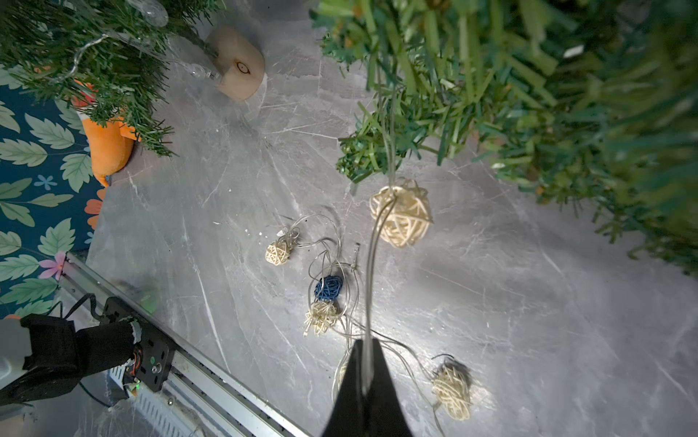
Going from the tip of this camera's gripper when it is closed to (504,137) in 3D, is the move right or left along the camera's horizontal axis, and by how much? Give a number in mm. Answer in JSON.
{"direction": "right", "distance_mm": 55}

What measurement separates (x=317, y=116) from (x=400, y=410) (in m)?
0.325

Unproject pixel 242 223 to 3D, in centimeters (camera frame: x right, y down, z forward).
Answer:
(-17.5, 1.4, 36.1)

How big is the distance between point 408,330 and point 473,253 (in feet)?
0.323

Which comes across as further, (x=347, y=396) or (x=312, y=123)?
(x=312, y=123)

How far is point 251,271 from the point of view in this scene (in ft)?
1.124

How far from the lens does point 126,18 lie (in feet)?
0.629

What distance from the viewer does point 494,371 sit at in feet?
0.720

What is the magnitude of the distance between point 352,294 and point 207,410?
0.272 metres

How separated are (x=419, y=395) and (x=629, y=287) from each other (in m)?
0.197

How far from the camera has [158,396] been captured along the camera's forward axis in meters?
0.377

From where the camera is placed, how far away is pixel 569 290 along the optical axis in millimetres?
207

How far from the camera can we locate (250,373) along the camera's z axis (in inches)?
12.67

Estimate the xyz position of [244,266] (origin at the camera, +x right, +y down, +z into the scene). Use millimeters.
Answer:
(-165, 72, 349)

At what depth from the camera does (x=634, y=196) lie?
0.106 m

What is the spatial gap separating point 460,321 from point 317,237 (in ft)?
0.594

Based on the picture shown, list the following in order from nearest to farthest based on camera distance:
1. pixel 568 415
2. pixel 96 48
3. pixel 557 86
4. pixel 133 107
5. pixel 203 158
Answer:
pixel 557 86 < pixel 568 415 < pixel 96 48 < pixel 133 107 < pixel 203 158

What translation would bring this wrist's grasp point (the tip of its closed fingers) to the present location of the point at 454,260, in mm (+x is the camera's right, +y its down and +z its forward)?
(93, -6, 149)

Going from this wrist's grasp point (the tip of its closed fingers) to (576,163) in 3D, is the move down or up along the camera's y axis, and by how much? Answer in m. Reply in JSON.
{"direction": "up", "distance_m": 0.067}

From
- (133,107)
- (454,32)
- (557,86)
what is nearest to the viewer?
(454,32)

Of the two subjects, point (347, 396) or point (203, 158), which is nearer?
point (347, 396)

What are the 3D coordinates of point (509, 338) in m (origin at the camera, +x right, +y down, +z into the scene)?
(0.133, 0.105, 0.219)

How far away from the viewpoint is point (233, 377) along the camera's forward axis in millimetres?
332

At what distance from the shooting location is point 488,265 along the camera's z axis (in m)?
0.232

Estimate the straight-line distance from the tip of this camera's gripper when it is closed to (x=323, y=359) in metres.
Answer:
0.223

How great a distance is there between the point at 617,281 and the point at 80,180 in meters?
0.898

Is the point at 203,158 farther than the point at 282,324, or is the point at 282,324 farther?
the point at 203,158
